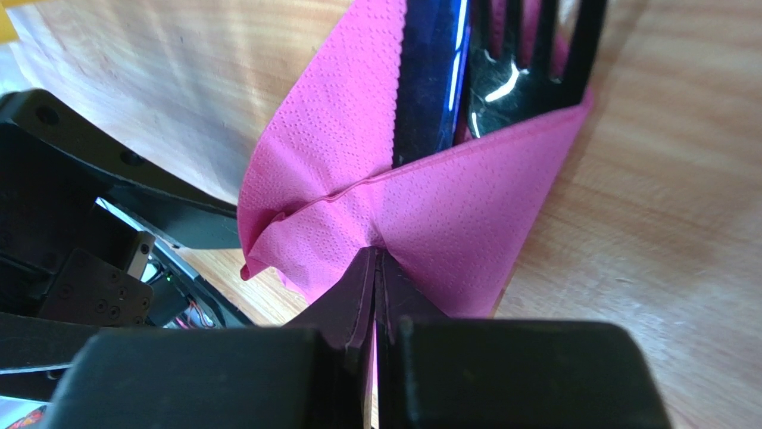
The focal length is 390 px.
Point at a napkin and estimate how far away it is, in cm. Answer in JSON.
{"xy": [445, 209], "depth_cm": 10.4}
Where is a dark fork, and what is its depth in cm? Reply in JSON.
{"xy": [517, 93], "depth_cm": 7.7}
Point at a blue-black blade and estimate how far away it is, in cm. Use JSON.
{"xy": [435, 34], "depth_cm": 8.2}
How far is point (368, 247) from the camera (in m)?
0.143
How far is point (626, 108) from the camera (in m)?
0.068
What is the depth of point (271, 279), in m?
0.278
